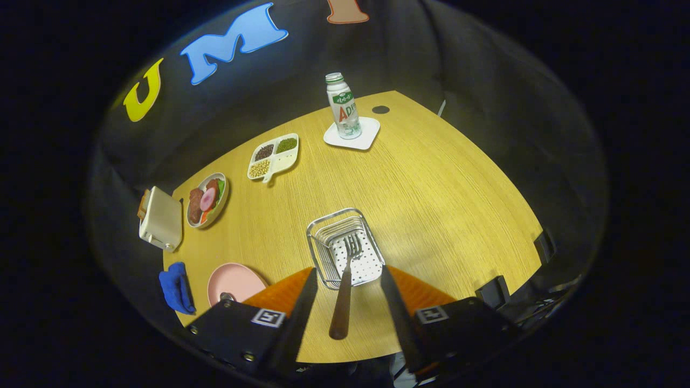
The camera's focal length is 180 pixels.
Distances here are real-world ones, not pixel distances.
Q1. Between point 340,119 and point 433,118, how far is it?
A1. 27.9 centimeters

Q2. I'm checking: point 363,145 further than 80 centimeters from the camera? Return a boolean.
A2. false

Q3. Give me the range from the camera to point 309,118.
A3. 54.8 centimeters

Q4. Between point 363,145 and point 309,118, how far is it?
A4. 29.6 centimeters

Q5. how far is it point 357,312 to point 242,295
A5. 22.7 centimeters

Q6. Find the depth of point 340,119.
A6. 37.2 centimeters

